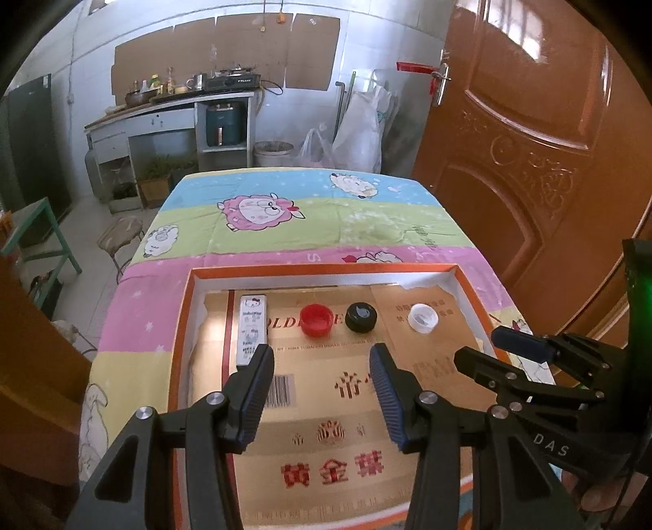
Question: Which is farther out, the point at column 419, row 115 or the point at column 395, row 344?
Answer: point at column 419, row 115

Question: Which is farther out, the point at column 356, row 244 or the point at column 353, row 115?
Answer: point at column 353, row 115

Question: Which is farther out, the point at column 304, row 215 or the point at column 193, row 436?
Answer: point at column 304, row 215

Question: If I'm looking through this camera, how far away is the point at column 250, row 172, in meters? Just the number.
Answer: 0.455

